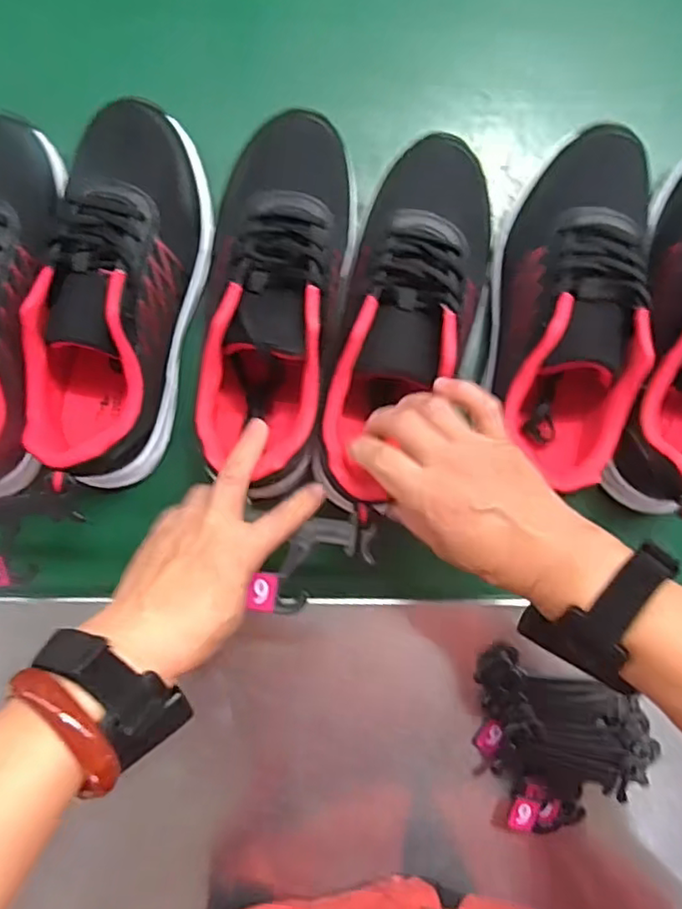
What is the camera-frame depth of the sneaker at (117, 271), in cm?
42.1
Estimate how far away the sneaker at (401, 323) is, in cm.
43.1
